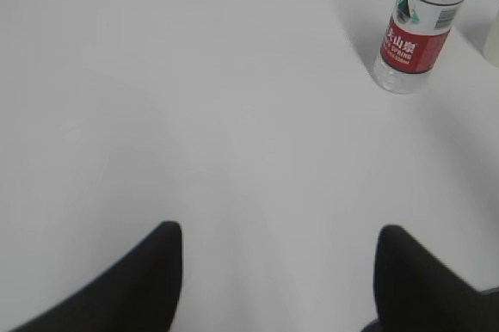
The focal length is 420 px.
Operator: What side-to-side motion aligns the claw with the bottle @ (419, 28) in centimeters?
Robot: Right: 13.3 cm.
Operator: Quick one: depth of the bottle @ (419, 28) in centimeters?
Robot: Approx. 40.7 cm.
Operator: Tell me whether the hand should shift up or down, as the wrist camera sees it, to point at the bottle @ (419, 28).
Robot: Up.
